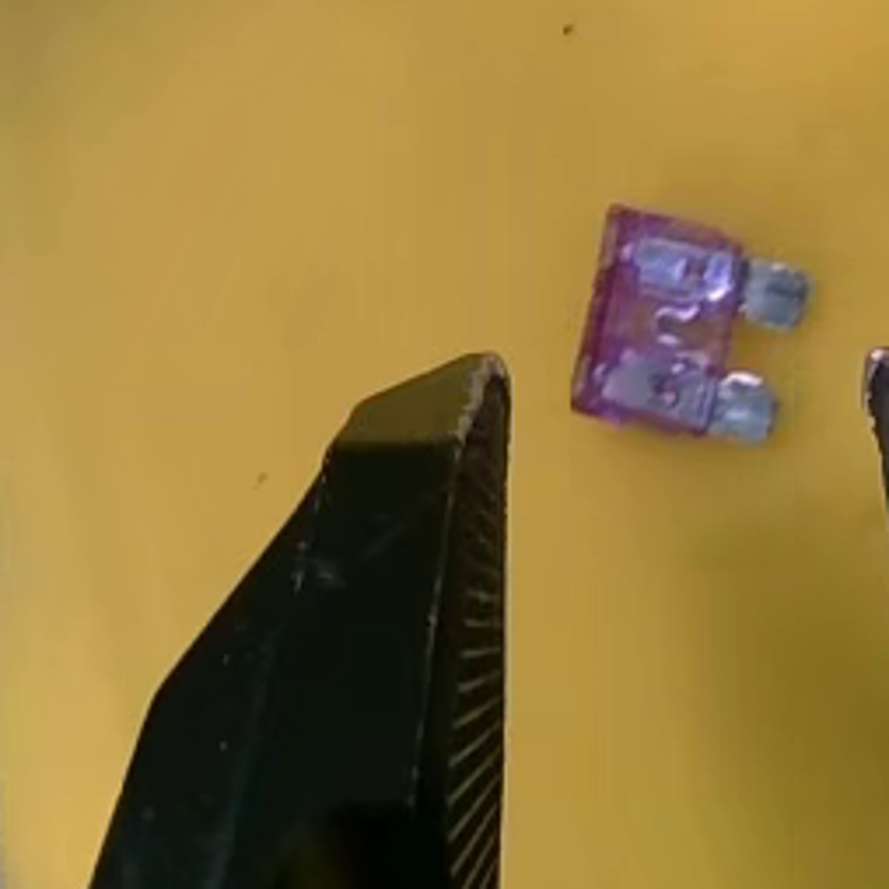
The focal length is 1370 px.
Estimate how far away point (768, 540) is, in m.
0.11
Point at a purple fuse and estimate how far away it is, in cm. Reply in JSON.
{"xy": [666, 330], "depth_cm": 11.9}
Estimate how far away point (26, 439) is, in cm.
19.0
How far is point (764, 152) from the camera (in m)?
0.12
